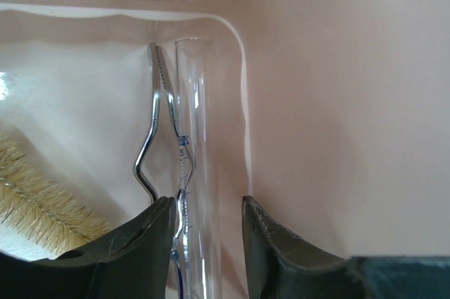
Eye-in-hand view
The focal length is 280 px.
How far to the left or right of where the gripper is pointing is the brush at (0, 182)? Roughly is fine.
Probably 4 in left.
